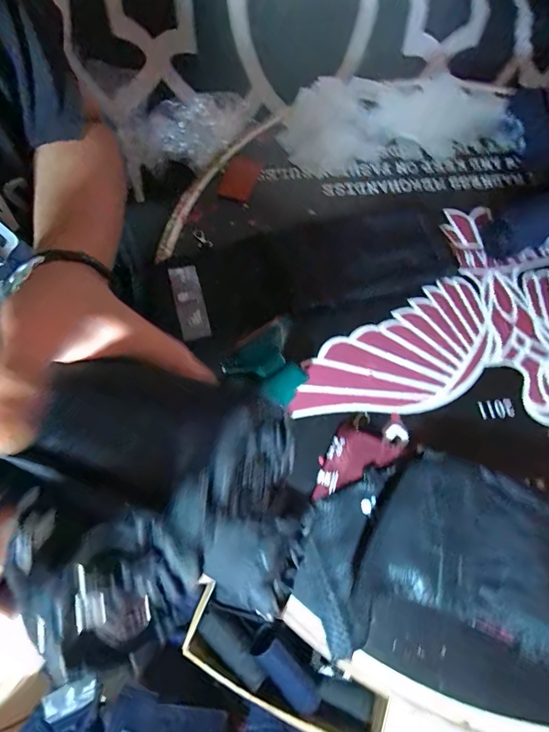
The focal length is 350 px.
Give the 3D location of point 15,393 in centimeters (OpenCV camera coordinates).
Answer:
(-9.7, 1.0, 13.2)

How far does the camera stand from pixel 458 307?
48.6 cm

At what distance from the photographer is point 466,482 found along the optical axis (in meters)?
0.37

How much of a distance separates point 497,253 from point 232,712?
0.97 meters

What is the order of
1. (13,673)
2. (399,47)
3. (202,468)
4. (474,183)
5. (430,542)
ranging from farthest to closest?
(399,47), (13,673), (474,183), (430,542), (202,468)

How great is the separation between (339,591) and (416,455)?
16.3cm

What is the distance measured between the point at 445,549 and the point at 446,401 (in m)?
0.17

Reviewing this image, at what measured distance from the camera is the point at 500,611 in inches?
12.51

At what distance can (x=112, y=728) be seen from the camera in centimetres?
54.1

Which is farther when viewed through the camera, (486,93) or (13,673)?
(13,673)

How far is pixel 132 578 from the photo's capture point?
13.8cm

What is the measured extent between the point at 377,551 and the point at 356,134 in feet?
2.07

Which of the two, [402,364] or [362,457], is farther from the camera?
[402,364]

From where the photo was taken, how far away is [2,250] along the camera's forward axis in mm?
254

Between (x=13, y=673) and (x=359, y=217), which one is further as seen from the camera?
(x=13, y=673)

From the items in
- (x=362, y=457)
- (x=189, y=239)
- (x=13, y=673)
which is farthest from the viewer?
(x=13, y=673)

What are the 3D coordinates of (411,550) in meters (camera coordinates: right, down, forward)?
(0.137, 0.184, 0.350)

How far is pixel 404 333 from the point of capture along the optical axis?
47.0cm

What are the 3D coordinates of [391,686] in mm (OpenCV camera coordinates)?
(111, 302, 332)

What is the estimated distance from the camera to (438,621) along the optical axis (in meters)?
0.35

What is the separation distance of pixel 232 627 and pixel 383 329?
608 mm

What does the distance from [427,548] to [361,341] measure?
24.5 centimetres

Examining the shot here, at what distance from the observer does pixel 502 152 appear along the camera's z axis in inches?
23.89
